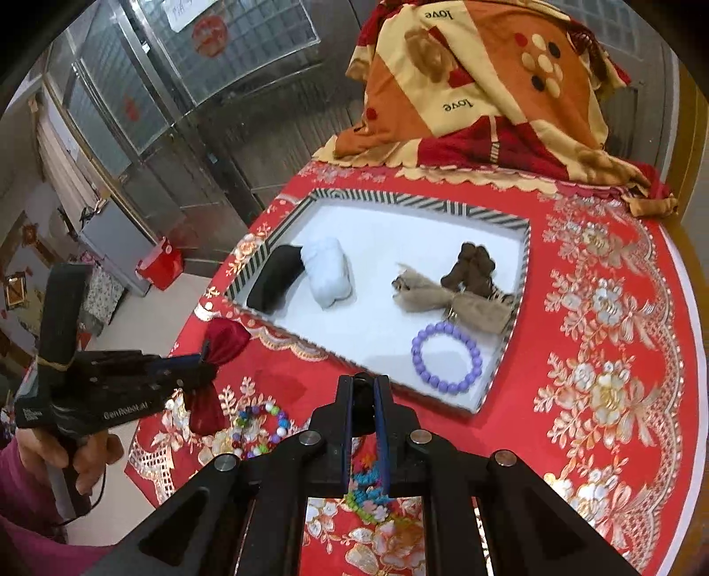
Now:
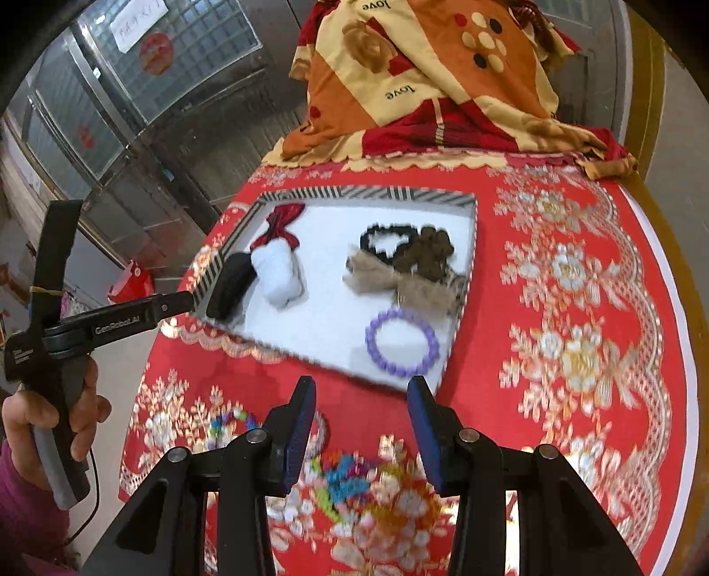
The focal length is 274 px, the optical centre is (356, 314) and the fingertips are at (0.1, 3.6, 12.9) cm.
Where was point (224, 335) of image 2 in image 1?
[263, 326]
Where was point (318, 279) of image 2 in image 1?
[367, 283]
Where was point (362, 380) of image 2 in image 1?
[407, 391]
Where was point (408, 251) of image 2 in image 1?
[457, 268]
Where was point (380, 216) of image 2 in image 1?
[431, 228]
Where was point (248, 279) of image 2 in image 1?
[294, 273]
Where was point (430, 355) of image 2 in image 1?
[472, 373]
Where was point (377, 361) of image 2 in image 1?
[421, 373]
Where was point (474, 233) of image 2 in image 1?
[526, 258]
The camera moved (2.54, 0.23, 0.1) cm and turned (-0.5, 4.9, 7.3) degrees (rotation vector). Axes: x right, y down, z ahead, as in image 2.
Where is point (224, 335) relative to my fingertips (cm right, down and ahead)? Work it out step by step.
In image 1: (263, 326)
Lens distortion: too large to triangulate
Depth ≈ 32.2 cm
Right of the camera ≈ -17.0 cm
Down from the camera ≈ 2.7 cm
Offset = (right, down, depth) − fingertips = (-17.0, 2.7, 32.2) − (0.1, 3.6, 12.9) = (-17.1, -0.9, 19.3) cm
Would the fingertips close on that exact spot? no
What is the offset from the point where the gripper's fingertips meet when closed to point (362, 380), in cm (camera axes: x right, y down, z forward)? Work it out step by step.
In image 1: (407, 391)
Lens distortion: too large to triangulate
Depth ≈ 23.6 cm
Right of the camera ≈ 0.5 cm
Down from the camera ≈ 5.9 cm
Offset = (right, down, depth) − fingertips = (0.5, 5.9, 23.6) − (0.1, 3.6, 12.9) = (0.4, 2.3, 10.7) cm
Would the fingertips close on that exact spot? no
